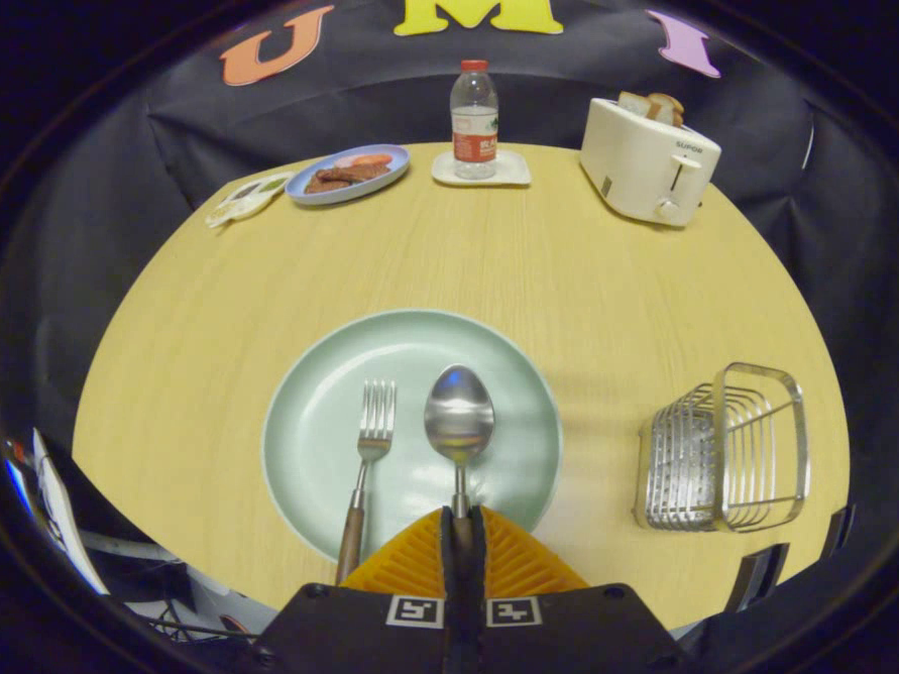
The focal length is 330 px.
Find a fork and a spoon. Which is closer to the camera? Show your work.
Fork: at (377, 389), depth ≈ 22.6 cm
Spoon: at (458, 405), depth ≈ 19.1 cm
Compare the depths: 19.1 < 22.6
Closer: spoon
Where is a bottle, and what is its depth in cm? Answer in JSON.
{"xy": [467, 152], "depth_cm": 33.1}
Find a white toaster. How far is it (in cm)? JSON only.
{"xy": [647, 159], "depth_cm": 23.4}
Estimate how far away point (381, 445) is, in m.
0.206
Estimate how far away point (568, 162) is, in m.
0.414
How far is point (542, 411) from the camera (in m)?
0.206
